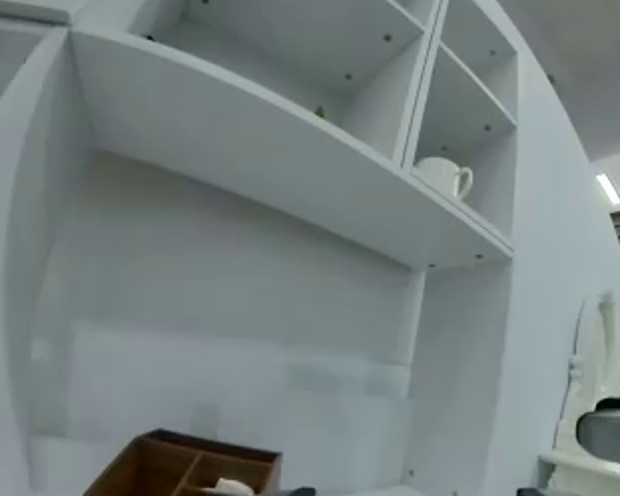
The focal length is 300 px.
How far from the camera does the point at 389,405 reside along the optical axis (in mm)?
533

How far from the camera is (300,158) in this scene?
41.5 centimetres

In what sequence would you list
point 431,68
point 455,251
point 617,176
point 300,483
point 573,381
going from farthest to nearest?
point 617,176
point 573,381
point 455,251
point 431,68
point 300,483

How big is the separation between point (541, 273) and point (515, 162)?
1.874 feet

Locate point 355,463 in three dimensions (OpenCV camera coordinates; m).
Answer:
(0.065, 0.404, 0.474)

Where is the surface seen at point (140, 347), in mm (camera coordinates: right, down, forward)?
(-274, 137, 461)

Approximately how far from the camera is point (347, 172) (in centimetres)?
41.5

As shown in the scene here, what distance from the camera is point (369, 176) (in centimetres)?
40.8

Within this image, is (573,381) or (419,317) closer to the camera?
(419,317)

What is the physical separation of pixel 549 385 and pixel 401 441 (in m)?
0.753

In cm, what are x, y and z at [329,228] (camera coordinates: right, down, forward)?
(3.7, -3.8, 59.9)

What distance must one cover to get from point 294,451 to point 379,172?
17.93 inches

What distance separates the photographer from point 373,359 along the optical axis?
60.5cm

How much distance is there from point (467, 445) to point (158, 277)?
60.3 centimetres

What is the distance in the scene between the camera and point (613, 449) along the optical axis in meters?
0.081

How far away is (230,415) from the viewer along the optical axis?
431 millimetres

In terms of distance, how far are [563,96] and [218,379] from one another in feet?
19.755

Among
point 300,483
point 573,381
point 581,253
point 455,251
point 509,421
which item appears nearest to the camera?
point 300,483

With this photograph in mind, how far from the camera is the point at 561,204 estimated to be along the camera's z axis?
1.052 metres

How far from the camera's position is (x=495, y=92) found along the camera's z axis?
68.9 centimetres

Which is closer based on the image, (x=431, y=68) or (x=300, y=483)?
(x=300, y=483)

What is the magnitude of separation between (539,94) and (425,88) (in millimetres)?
1271

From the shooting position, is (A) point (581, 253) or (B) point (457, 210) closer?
(B) point (457, 210)
